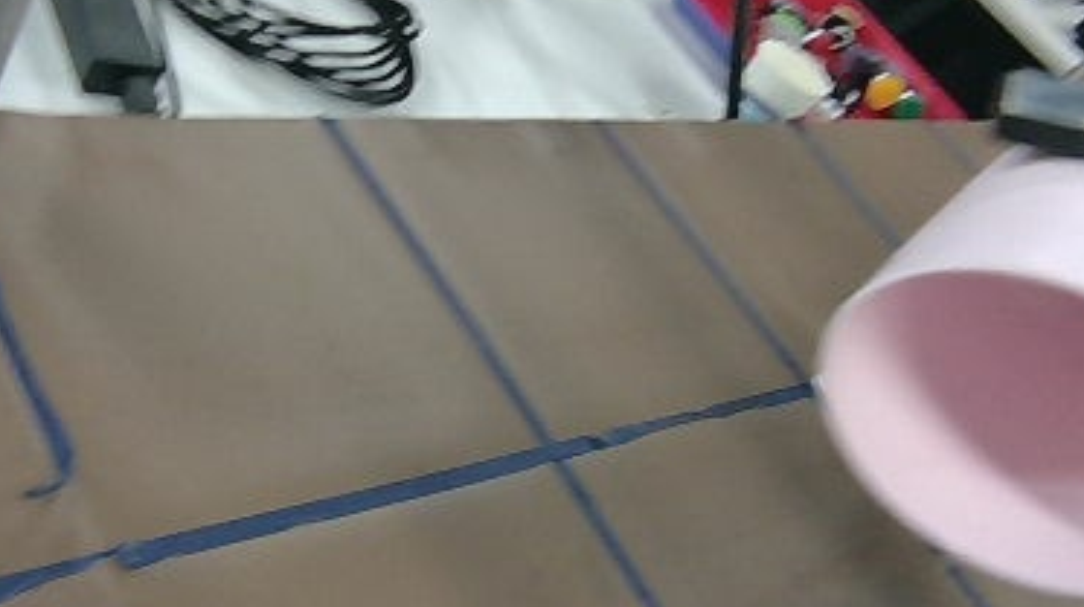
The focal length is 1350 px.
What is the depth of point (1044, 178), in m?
0.289
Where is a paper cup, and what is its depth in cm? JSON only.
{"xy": [1044, 387], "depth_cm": 28.4}
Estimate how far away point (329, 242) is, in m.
0.691
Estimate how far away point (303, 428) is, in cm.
59.5
